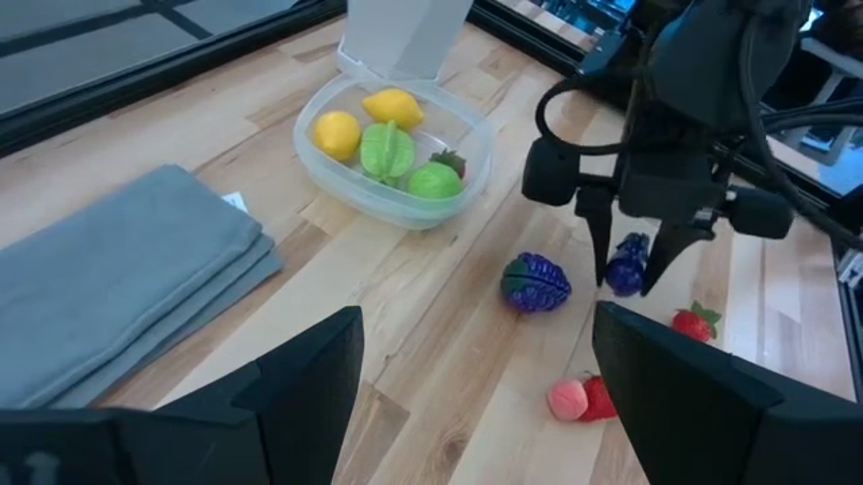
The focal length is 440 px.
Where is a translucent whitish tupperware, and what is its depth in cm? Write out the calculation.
Pixel: (355, 85)
Opposite edges: (301, 114), (479, 114)
Span in the image = 479 − 301 = 178 px
Real span ≈ 17.8 cm
Depth = focal length × real span ÷ span in the image = 440 × 17.8 ÷ 178 = 44.0 cm
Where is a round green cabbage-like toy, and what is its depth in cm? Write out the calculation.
Pixel: (433, 182)
Opposite edges: (407, 180), (460, 180)
Span in the image = 460 − 407 = 53 px
Real span ≈ 4.6 cm
Depth = focal length × real span ÷ span in the image = 440 × 4.6 ÷ 53 = 38.2 cm
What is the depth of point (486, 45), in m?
0.652
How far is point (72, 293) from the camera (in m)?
0.275
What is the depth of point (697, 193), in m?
0.275
